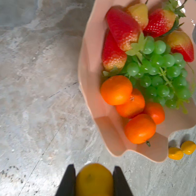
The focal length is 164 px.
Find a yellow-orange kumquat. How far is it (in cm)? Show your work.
Position in the image: (94, 189)
Opposite edges: (75, 192), (113, 192)
Size in the image = 113 − 75 = 38 px
True size ≈ 1.8 cm
Distance from the camera = focal length × true size ÷ size in the image = 164 × 1.8 ÷ 38 = 7.8 cm
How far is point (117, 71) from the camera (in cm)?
23.0
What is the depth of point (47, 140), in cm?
22.3
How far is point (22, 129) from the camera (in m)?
0.206
